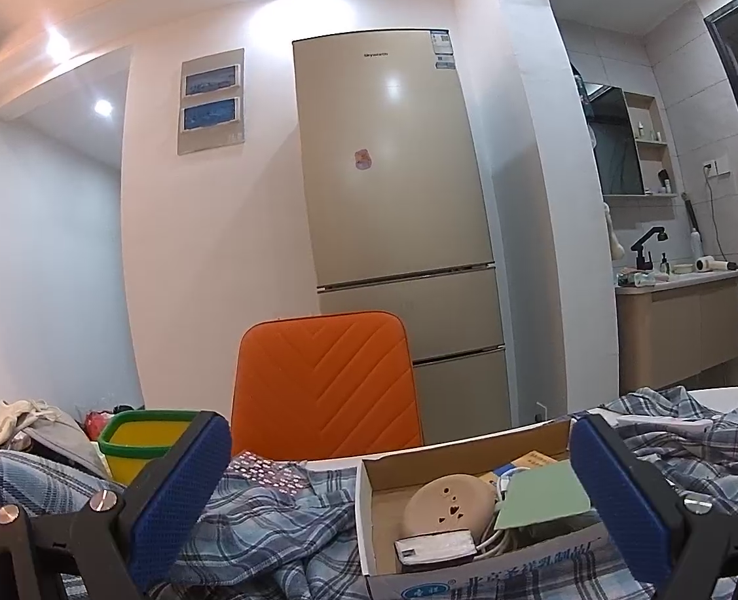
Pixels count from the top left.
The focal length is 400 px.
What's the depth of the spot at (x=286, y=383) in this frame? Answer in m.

0.73

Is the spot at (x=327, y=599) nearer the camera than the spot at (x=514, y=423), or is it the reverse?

spot at (x=327, y=599)

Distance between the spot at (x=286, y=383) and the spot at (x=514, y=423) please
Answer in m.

1.32

